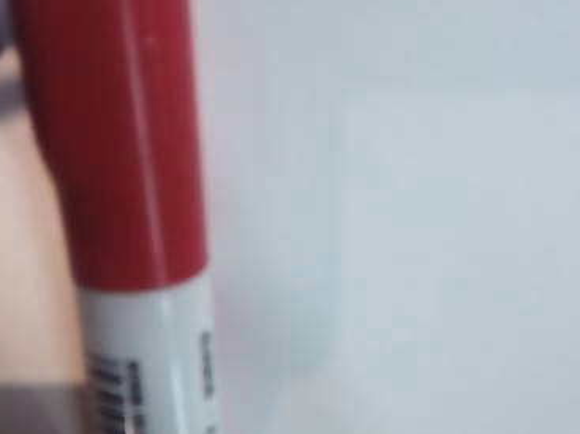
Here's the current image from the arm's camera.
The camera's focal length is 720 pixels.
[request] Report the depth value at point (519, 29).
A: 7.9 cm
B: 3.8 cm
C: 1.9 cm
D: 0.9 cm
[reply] A: 7.9 cm
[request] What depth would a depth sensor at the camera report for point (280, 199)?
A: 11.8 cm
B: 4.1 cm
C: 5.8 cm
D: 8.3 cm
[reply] D: 8.3 cm
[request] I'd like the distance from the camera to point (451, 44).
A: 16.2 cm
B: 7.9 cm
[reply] B: 7.9 cm
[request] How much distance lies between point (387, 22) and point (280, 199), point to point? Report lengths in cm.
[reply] 2.2 cm.
